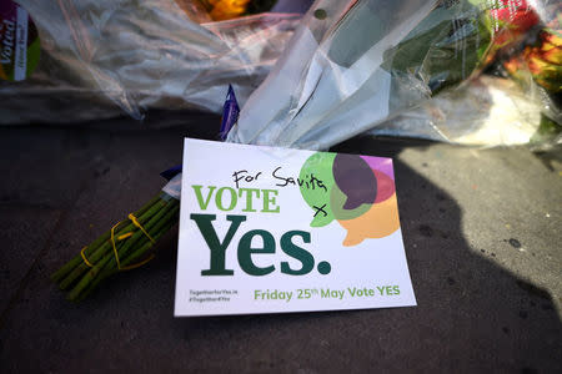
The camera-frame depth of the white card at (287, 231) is 10.1 in.
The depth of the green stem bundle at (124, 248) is 9.7 in.
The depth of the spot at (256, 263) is 9.7 in.
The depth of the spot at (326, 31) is 11.0 in.
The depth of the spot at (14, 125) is 14.0 in.
